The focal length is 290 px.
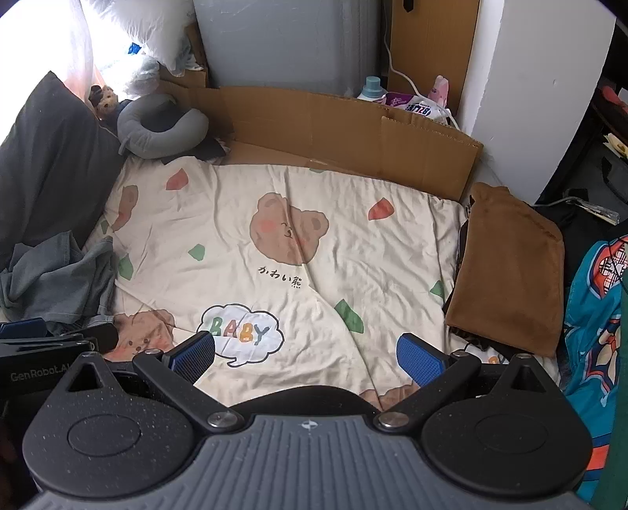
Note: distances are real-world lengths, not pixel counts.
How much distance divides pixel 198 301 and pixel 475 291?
1.833ft

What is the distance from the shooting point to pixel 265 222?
685mm

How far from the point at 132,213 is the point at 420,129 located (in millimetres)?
786

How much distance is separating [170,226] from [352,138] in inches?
20.66

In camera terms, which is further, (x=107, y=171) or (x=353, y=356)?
(x=107, y=171)

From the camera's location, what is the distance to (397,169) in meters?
0.70

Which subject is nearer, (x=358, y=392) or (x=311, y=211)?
(x=358, y=392)

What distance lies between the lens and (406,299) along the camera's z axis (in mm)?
553

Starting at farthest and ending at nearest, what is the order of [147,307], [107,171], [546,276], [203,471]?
[107,171], [147,307], [546,276], [203,471]

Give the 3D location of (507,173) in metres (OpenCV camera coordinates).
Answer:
(0.471, -0.204, 0.556)

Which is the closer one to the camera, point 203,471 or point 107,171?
point 203,471

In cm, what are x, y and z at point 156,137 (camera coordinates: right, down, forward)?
(-45.2, -35.8, 71.1)

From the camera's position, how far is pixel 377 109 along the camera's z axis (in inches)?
23.63

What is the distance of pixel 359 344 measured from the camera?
515 millimetres

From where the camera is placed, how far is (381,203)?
27.18 inches

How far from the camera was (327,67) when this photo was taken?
0.62m

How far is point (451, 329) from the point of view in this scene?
0.50 m

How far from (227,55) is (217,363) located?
0.80 metres

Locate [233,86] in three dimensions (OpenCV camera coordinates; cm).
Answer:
(-22.5, -50.8, 72.0)

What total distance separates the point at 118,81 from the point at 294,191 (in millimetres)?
734

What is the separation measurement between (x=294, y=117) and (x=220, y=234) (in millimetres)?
379

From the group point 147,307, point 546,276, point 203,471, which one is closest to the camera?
point 203,471

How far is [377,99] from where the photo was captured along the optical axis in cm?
62.4
